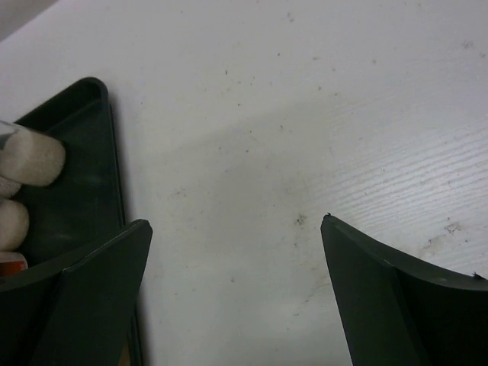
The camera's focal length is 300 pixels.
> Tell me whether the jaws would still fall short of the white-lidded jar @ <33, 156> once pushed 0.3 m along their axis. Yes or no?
No.
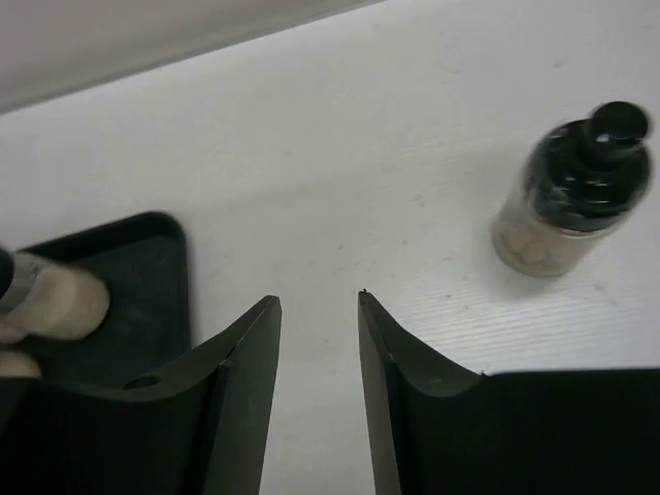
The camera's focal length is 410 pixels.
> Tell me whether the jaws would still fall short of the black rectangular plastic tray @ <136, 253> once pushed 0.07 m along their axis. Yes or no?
Yes.
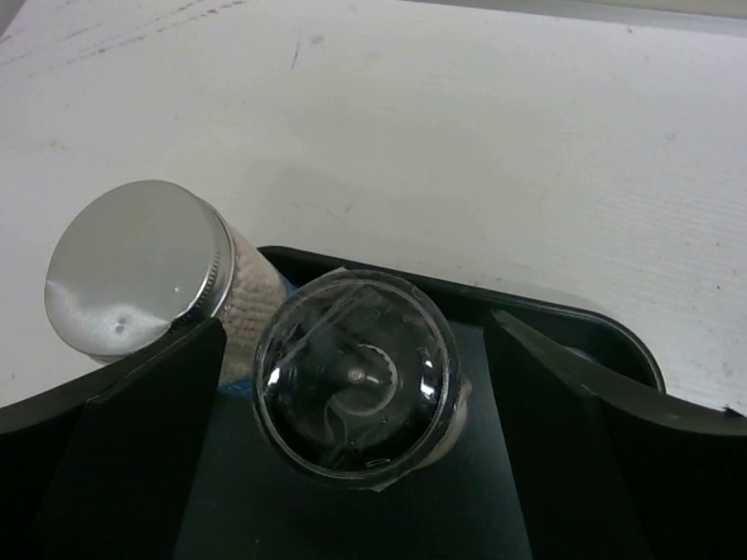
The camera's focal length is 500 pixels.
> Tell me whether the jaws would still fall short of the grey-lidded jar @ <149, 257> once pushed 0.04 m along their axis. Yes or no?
No.
